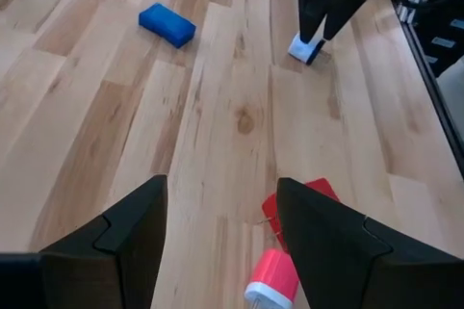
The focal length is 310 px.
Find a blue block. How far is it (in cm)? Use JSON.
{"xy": [161, 21], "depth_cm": 36.3}
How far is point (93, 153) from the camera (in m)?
0.269
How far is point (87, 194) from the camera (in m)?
0.247
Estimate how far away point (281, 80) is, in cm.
37.1
